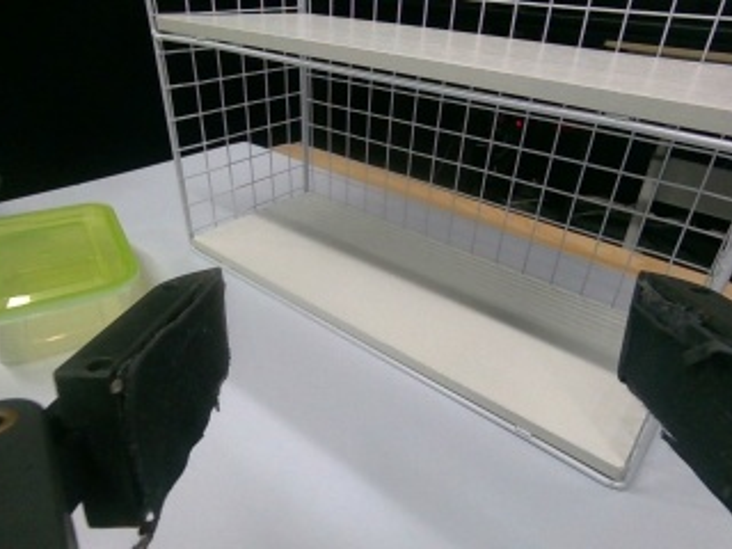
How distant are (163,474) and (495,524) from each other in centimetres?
22.4

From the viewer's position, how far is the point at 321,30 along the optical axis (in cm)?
34.4

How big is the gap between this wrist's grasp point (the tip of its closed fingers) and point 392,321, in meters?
0.258

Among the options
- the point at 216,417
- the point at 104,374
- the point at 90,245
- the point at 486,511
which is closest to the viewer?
the point at 104,374

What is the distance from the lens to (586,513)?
0.842 ft

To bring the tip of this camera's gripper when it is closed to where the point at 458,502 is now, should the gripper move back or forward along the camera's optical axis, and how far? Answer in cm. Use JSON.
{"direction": "forward", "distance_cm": 14.8}

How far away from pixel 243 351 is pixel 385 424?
11.8cm

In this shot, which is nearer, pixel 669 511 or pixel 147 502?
pixel 147 502

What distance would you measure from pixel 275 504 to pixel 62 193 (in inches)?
19.06

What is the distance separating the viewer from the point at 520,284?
41.7 centimetres

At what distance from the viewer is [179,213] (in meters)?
0.538

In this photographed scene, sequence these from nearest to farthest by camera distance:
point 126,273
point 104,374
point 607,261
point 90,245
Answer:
point 104,374 < point 126,273 < point 90,245 < point 607,261

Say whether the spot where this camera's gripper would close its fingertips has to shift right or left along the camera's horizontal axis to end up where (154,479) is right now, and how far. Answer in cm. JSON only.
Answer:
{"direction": "left", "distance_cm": 4.1}

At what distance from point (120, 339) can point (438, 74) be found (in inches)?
9.14

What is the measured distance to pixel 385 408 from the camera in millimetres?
315

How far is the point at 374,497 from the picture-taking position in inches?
10.27

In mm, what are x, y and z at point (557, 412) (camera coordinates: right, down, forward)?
(116, 84, 297)

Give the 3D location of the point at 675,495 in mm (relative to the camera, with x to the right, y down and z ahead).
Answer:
(170, 121, 268)

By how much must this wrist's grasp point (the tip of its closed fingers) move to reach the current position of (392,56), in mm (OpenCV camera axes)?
(4, -128, 158)

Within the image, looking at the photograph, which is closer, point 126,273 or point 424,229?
point 126,273

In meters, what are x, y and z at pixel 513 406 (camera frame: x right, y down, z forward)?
(0.090, 0.080, 0.302)

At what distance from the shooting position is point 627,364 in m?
0.094

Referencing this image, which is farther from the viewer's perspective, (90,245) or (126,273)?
(90,245)

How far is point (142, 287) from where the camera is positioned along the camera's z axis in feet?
1.368

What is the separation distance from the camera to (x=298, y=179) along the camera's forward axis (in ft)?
2.043

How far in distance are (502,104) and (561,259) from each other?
28.0 centimetres
